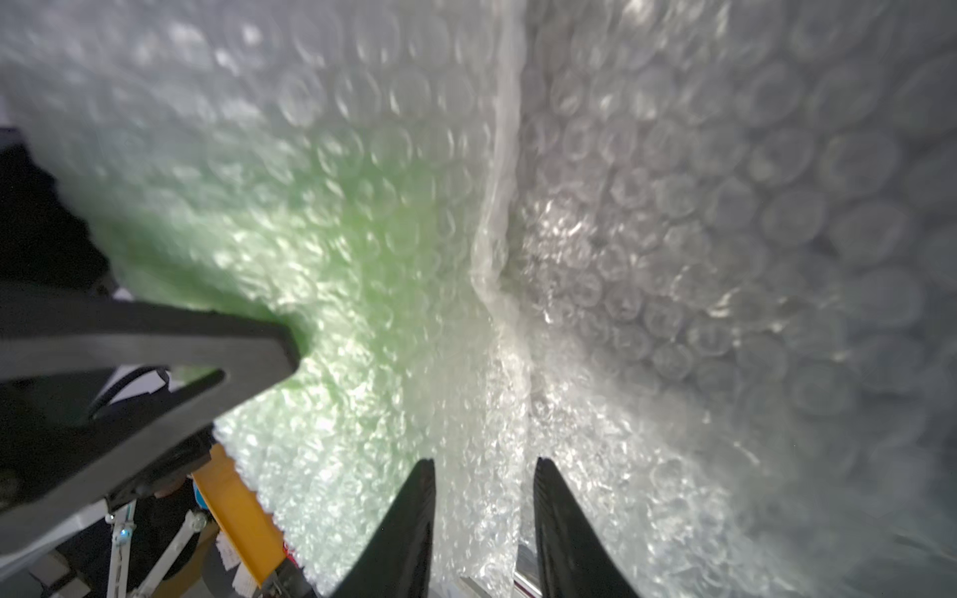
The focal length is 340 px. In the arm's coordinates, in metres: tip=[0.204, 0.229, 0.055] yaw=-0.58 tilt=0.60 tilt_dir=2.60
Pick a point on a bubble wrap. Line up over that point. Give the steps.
Bubble wrap: pixel (589, 229)
Spot straight below the gripper: (539, 401)
Gap right in the image ~ 0.008 m
Gap up in the image ~ 0.061 m
Image right, in the arm's axes = (cos(yaw), sin(yaw)) = (cos(-0.58), sin(-0.58)) = (0.836, -0.548)
Image up, in the arm's axes = (-sin(yaw), cos(yaw)) = (0.548, 0.836)
Move = gap right * image right + gap up * image up = 0.008 * (0.836, -0.548) + 0.061 * (0.548, 0.836) = (0.040, 0.047) m
New position = tip + move = (0.204, 0.229) + (0.040, 0.047) = (0.244, 0.276) m
Distance to move = sqrt(0.040**2 + 0.047**2) = 0.062 m
Lined up already (within 0.02 m)? 0.062 >= 0.02, so no
